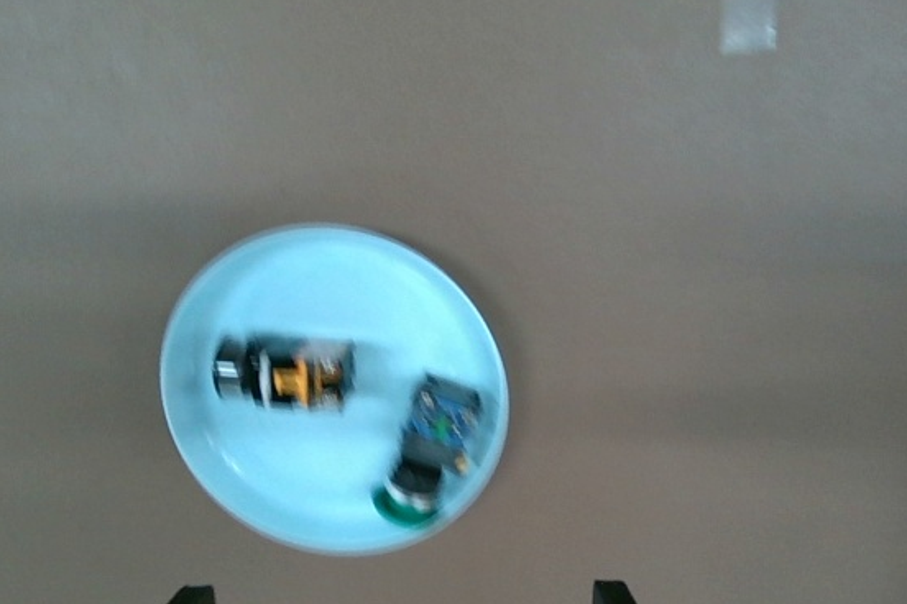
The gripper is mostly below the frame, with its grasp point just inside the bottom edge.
Operator: My fingers vs the light blue plate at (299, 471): how far apart, left to right, in millimetres?
Robot: Left: 77 mm
Operator: Along the direction of approach, how far does the light blue plate lie ahead of the tips, in millimetres?
Robot: About 204 mm
